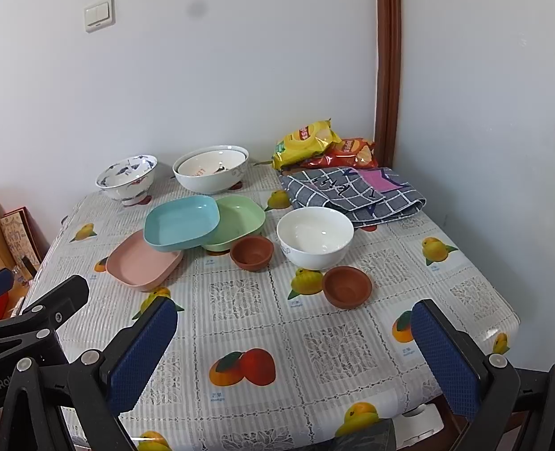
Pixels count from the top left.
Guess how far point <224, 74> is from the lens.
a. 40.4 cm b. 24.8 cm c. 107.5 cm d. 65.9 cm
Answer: d
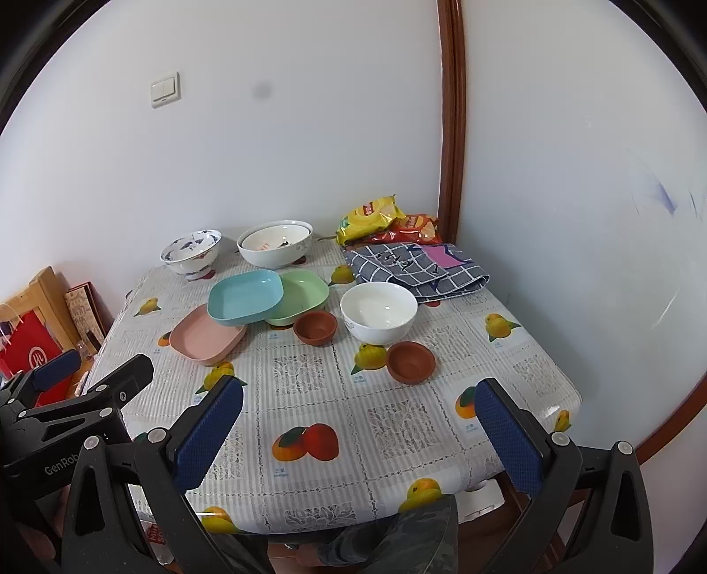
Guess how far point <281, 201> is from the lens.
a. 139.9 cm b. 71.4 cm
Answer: b
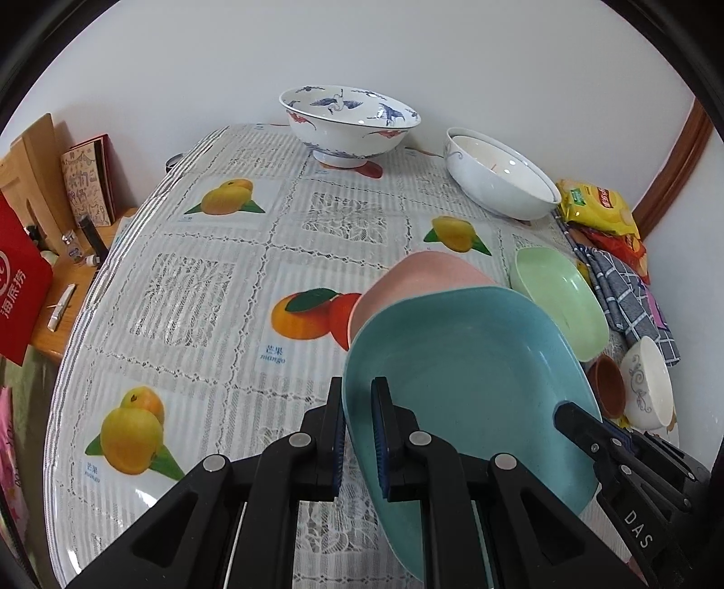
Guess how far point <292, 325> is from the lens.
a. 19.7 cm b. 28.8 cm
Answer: a
